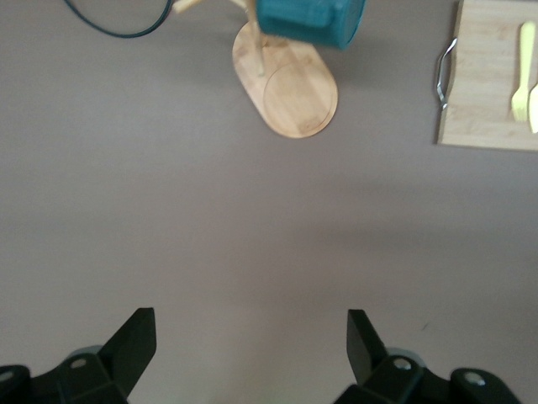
Prompt: Give me the fingertip distance to the cup. [centimeters] No need to be exact.
Response: approx. 30 cm

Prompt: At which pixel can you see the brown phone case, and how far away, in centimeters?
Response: not found

